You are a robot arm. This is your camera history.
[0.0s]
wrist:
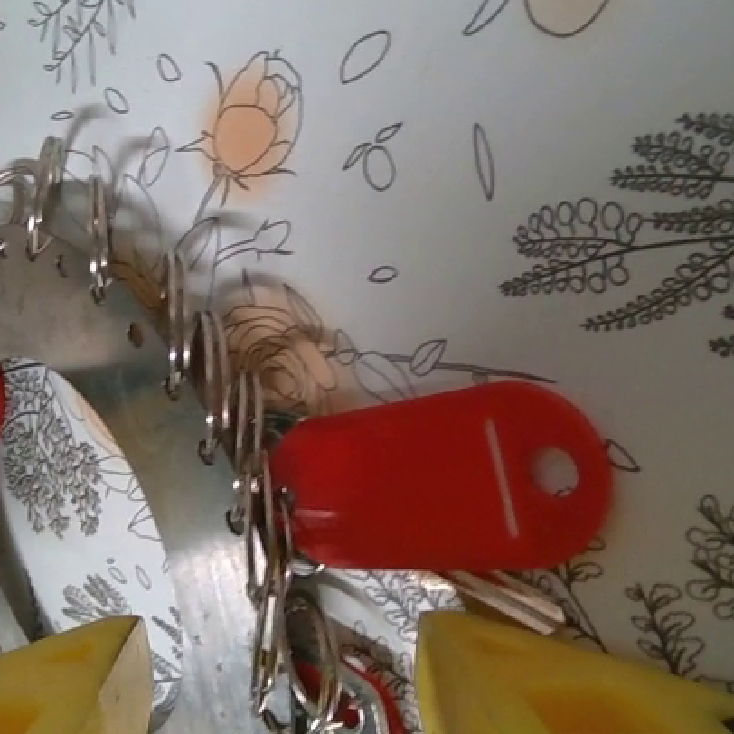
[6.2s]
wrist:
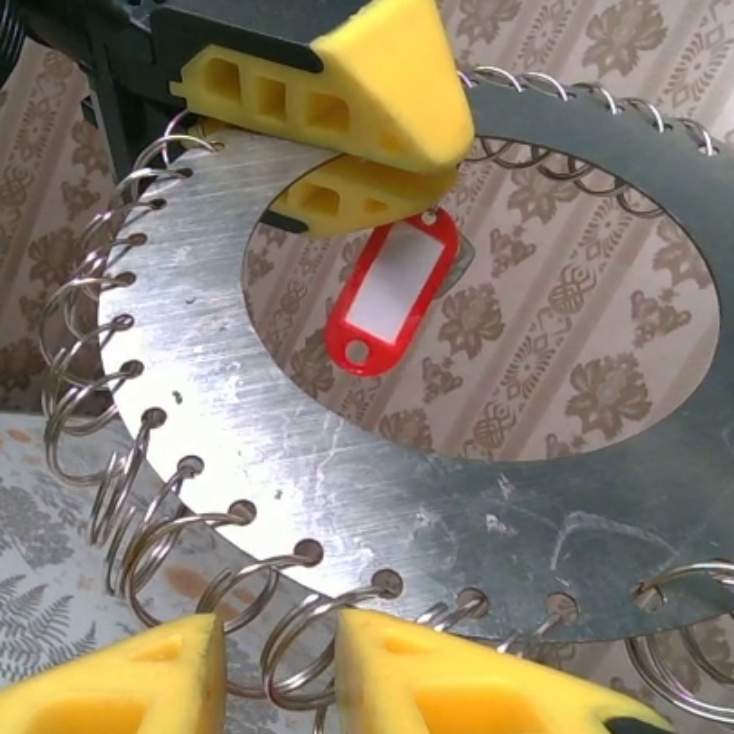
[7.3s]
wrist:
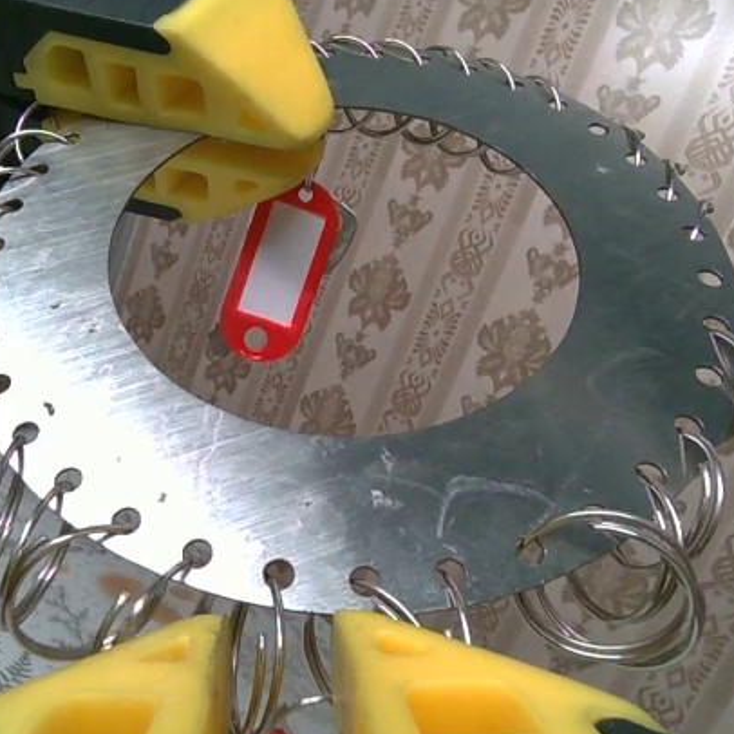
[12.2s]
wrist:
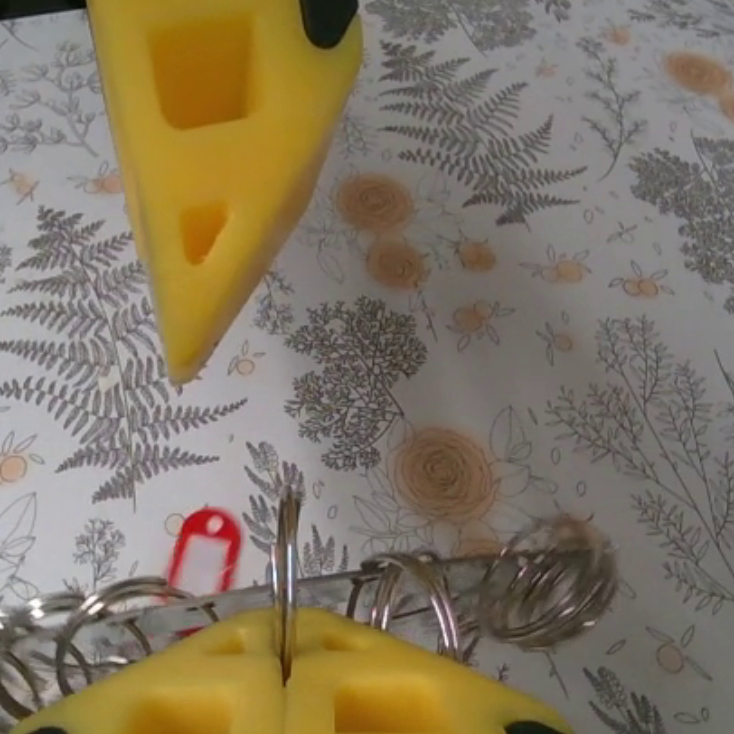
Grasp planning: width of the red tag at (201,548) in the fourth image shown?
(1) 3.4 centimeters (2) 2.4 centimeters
(2)

